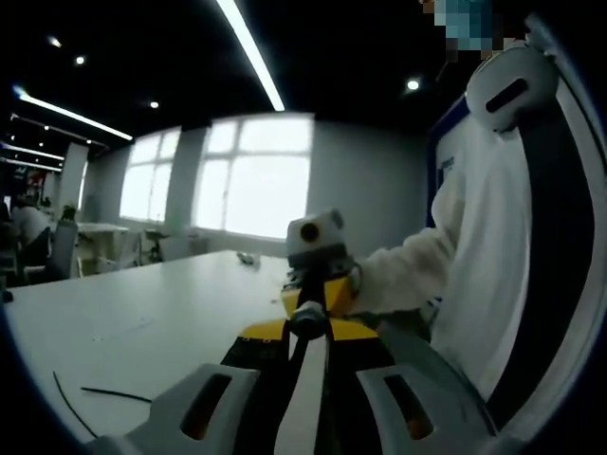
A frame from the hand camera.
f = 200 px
Please determine how far apart the surface at (234, 188) and the gland near (308, 318) are. I need it in feet. No need to be exact.
=> 9
How far away does the surface at (157, 295) sit from the point where this was shot? I need it in feet. No need to be exact.
=> 2
whats closer to the camera the surface at (385, 299) or the surface at (405, 233)
=> surface at (385, 299)
From this vantage point, how far off is the surface at (291, 155)? I need it in feet. No need to be exact.
=> 8
Which object, the gland near (308, 318) or the surface at (228, 117), has more distance to the camera?
=> surface at (228, 117)
How far is it from the surface at (157, 295) over to the surface at (385, 299)? I need it in feet. No need to be exact.
=> 3
Does the surface at (234, 188) fall at a range of less than 5 feet from the camera? Yes or no?
=> no
please estimate depth for the surface at (155, 221)
I need it in feet. No need to be exact.
=> 9
